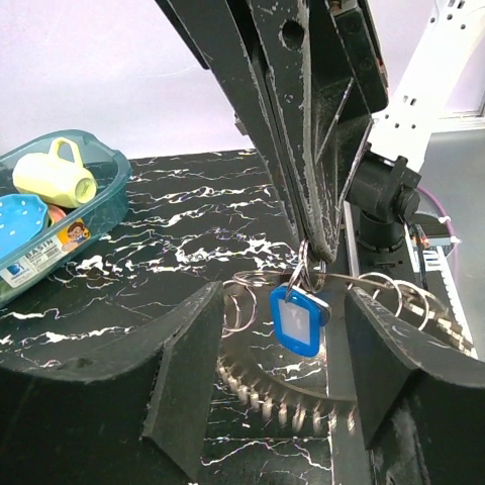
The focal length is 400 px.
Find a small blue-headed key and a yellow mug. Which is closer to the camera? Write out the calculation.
Small blue-headed key: pixel (300, 315), depth: about 15.3 cm
Yellow mug: pixel (60, 181), depth: about 62.9 cm
Compare the depths: 15.3 < 62.9
Answer: small blue-headed key
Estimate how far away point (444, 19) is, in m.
0.414
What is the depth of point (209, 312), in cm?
12.4
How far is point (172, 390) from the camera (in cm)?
8.5
